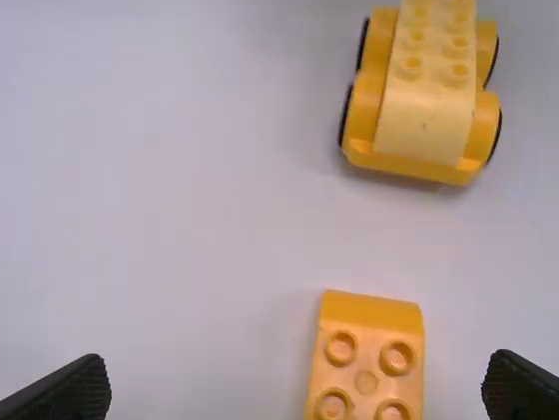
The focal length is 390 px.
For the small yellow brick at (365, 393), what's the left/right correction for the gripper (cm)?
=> Right by 1.9 cm
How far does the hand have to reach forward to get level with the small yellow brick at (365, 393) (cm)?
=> 0.6 cm
